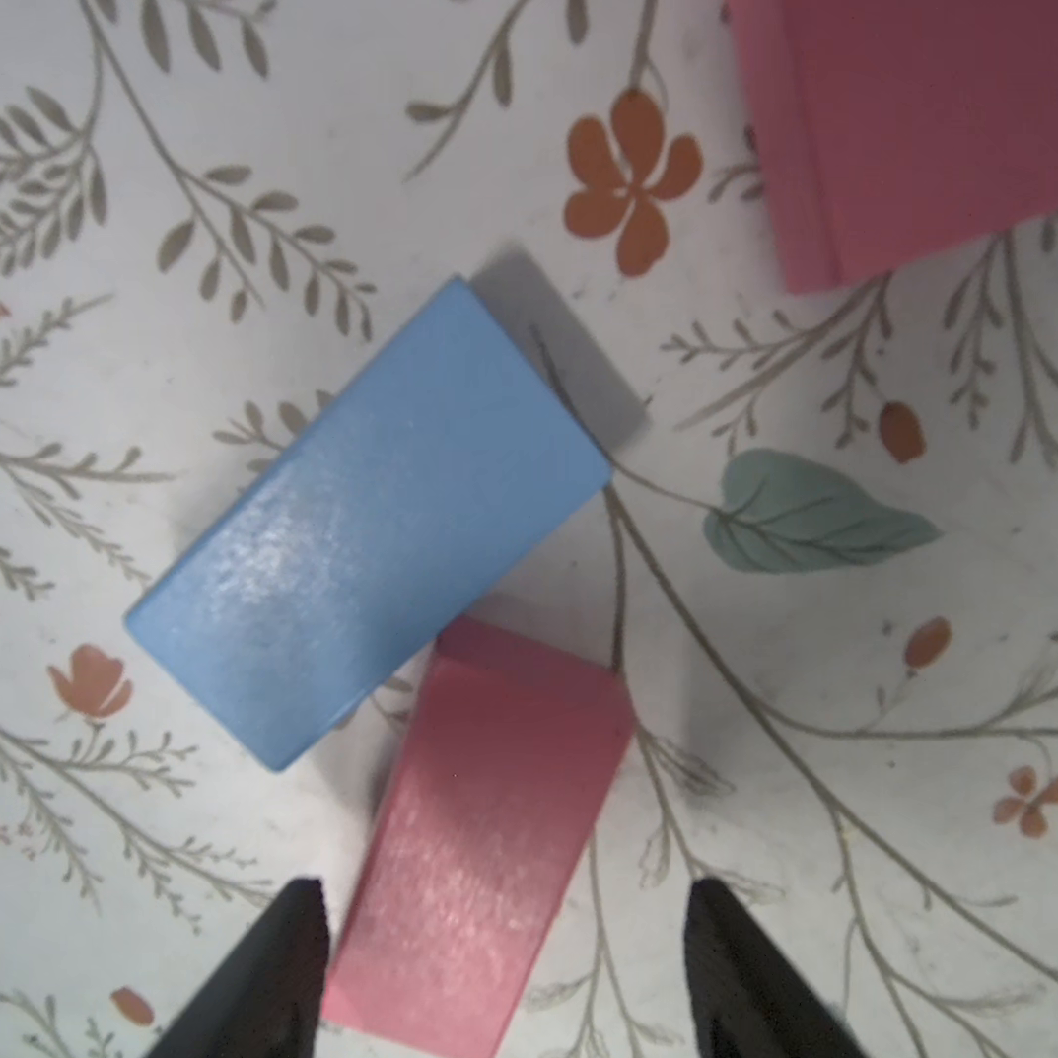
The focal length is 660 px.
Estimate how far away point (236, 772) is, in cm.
10.8
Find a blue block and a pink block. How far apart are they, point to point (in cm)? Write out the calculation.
Blue block: at (369, 520), depth ≈ 8.1 cm
Pink block: at (478, 845), depth ≈ 9.2 cm
Gap across the image ≈ 4.4 cm
Depth gap = 9.2 - 8.1 = 1.1 cm
Total distance = √(gap across the image² + depth gap²) = √(4.4² + 1.1²) = 4.5 cm
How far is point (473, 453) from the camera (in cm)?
7.9
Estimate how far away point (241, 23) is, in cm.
8.2
